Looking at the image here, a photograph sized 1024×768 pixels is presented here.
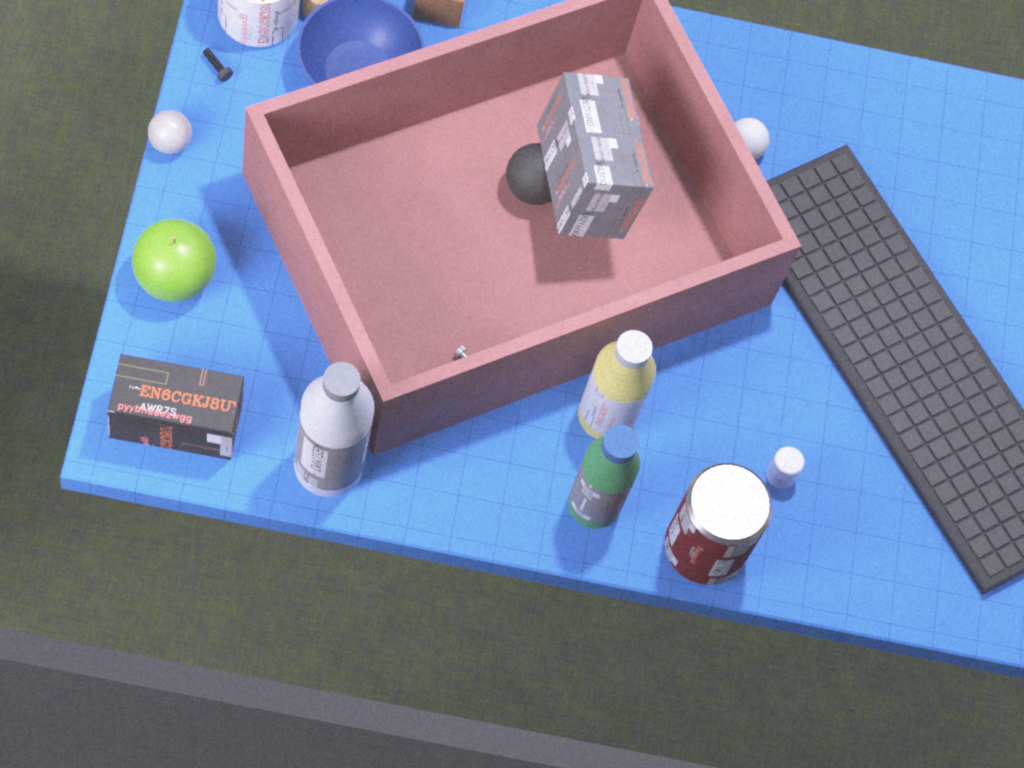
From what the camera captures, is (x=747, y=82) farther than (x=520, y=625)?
No

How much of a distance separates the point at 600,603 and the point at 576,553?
90.0 cm

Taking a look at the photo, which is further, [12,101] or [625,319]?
[12,101]

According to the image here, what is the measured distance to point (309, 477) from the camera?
6.986ft

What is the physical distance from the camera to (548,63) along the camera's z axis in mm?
2318

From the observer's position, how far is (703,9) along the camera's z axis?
3.420 metres

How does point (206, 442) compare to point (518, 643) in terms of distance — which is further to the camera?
point (518, 643)

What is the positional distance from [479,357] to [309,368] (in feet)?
0.612

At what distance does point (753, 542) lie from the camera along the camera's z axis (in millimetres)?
2083

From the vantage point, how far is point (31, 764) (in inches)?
71.71

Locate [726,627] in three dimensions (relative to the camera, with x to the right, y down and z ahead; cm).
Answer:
(26.4, 30.0, 306.2)

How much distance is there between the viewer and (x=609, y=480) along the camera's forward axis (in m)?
2.078

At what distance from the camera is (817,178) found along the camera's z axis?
7.631 feet

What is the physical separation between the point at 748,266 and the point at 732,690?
0.990 meters

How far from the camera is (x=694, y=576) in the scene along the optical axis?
215.0 cm

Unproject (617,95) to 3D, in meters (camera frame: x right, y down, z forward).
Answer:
(0.094, -0.257, 2.213)

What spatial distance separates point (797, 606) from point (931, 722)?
3.087 feet
